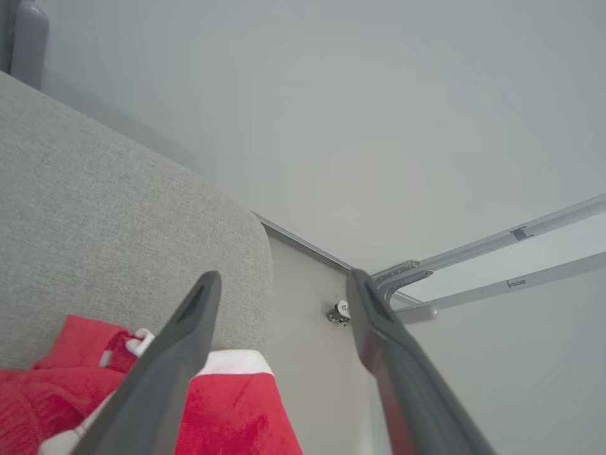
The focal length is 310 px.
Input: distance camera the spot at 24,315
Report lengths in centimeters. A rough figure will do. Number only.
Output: 17
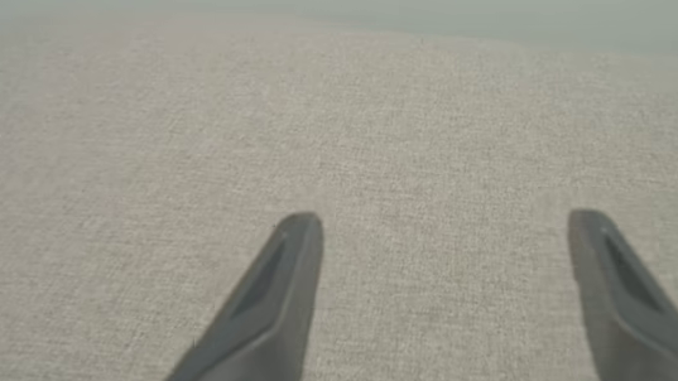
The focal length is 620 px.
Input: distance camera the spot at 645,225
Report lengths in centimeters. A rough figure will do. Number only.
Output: 22
